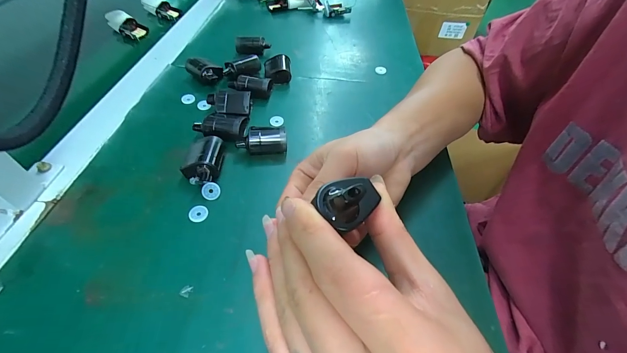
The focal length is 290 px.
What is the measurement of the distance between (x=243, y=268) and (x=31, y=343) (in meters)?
0.15

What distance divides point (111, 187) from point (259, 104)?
0.641 ft

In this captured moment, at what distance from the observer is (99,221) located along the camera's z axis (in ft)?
0.85

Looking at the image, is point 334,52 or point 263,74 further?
point 334,52

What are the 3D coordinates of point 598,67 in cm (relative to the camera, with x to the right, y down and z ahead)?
(21.2, -8.1, 21.4)

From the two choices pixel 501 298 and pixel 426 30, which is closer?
pixel 501 298

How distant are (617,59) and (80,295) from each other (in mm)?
429

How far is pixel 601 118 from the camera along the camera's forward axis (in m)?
0.22

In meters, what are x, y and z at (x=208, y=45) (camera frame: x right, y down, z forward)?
(-0.182, -0.227, 0.499)

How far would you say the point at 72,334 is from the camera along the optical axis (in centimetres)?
20.3

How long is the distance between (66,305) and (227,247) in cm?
12.0

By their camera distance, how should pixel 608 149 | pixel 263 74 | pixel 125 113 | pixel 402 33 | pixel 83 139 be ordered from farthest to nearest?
pixel 402 33
pixel 263 74
pixel 125 113
pixel 83 139
pixel 608 149

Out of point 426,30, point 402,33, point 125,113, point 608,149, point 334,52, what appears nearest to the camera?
point 608,149

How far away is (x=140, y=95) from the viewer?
0.39 metres

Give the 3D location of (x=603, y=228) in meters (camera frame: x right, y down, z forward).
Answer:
(0.202, 0.036, 0.200)

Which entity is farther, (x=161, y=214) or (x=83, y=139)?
(x=83, y=139)

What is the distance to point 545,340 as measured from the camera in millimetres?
255

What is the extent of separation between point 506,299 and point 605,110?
0.623 feet

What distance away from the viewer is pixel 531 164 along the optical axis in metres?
0.27

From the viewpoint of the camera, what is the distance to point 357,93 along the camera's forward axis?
1.344 feet

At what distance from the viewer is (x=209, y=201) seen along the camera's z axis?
11.03 inches

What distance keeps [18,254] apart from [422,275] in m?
0.31

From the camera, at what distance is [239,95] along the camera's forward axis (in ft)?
1.19
